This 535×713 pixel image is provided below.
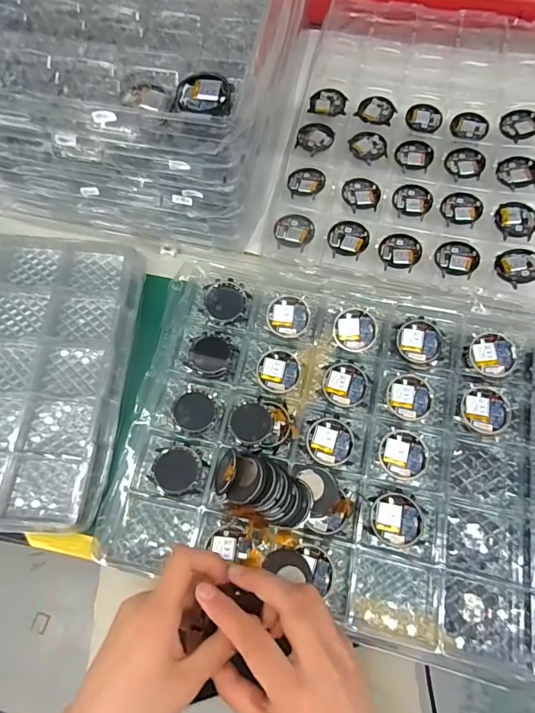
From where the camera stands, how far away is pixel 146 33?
1.274ft

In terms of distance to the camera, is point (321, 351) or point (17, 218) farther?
point (17, 218)

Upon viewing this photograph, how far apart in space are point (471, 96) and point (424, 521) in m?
0.53

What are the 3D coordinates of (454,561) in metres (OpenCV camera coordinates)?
(0.161, 0.177, 0.374)

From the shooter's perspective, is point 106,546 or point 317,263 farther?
point 317,263

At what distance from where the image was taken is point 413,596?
370mm

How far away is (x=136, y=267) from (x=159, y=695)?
0.39 metres

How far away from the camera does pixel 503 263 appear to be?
0.46 meters

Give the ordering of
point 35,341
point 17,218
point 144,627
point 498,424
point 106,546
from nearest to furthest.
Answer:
point 144,627 < point 106,546 < point 498,424 < point 35,341 < point 17,218

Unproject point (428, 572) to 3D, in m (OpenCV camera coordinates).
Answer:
(0.139, 0.187, 0.376)

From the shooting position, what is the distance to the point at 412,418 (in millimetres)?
417

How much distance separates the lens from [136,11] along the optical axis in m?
0.40

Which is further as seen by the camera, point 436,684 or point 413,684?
point 436,684

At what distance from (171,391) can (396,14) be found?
23.80 inches

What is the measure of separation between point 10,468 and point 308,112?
0.53 metres

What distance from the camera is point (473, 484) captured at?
0.40 m

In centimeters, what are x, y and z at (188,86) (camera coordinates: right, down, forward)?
(-6.8, -23.0, 36.0)

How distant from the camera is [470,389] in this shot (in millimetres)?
420

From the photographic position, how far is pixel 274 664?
0.26 meters

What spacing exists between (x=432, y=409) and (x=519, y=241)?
21.1cm

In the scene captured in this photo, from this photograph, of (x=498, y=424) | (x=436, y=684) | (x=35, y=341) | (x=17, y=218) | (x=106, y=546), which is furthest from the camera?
(x=436, y=684)

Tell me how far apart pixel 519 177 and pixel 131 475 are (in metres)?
0.53

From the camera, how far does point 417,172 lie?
0.51m
